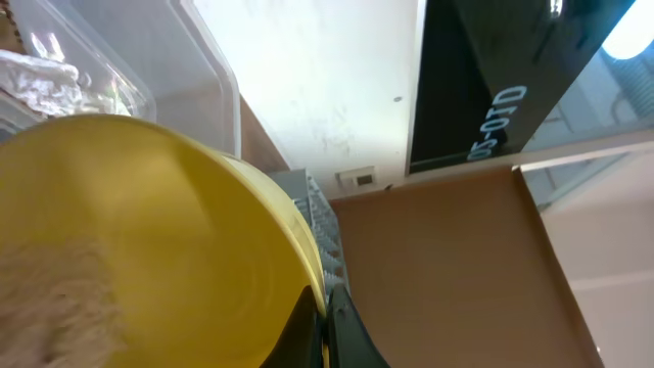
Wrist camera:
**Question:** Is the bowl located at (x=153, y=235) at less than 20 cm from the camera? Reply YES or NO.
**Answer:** YES

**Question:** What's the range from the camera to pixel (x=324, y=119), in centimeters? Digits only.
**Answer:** 82.5

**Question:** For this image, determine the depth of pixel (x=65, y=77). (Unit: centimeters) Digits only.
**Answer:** 21.3

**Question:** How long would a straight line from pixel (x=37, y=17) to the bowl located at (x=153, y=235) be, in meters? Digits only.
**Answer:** 0.240

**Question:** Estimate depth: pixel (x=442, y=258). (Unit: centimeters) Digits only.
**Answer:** 114.6

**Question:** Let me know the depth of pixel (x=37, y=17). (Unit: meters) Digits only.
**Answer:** 0.247

